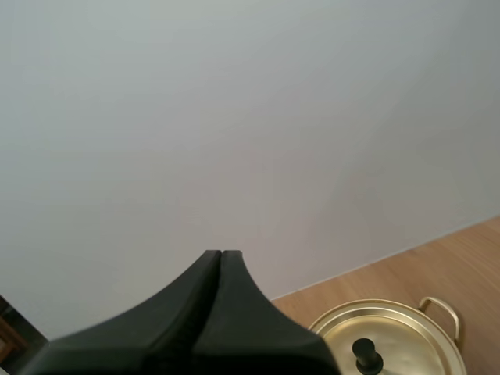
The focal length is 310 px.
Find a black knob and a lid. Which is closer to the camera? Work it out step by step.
Black knob: pixel (369, 359), depth ≈ 29.8 cm
Lid: pixel (373, 336), depth ≈ 33.5 cm
Comparison: 29.8 < 33.5
Closer: black knob
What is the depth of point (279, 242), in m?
0.51
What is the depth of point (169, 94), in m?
0.40
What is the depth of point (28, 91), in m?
0.38
